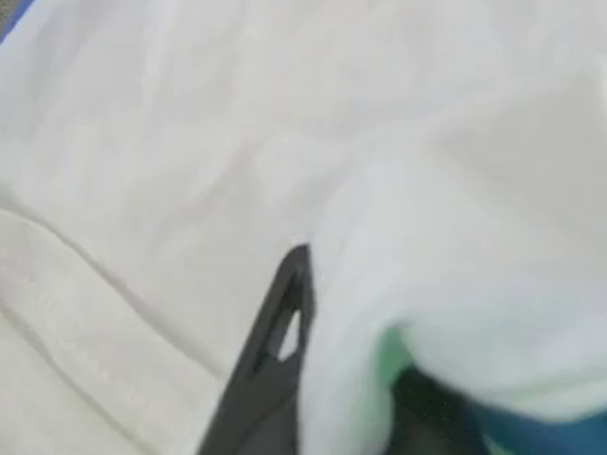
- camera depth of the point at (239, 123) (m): 0.163
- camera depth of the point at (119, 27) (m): 0.172
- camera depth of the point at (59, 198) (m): 0.174
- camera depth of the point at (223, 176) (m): 0.163
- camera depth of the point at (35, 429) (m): 0.169
